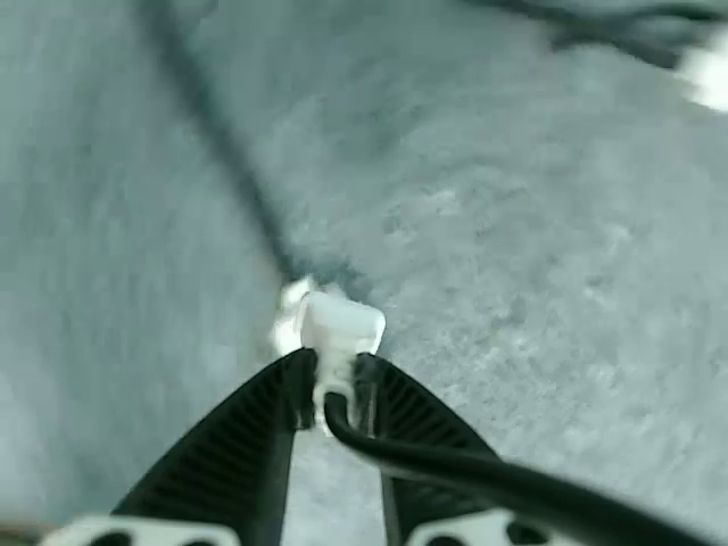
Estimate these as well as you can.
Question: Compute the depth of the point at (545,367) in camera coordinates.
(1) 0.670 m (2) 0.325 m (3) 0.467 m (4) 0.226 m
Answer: (4) 0.226 m

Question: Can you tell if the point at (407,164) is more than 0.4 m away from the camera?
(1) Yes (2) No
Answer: (2) No

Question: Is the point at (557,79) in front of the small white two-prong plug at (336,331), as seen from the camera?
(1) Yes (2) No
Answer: (2) No

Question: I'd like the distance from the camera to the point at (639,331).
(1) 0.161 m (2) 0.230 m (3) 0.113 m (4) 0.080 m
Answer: (2) 0.230 m

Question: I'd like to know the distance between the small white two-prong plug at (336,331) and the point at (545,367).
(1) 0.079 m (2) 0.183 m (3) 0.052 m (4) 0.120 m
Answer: (4) 0.120 m

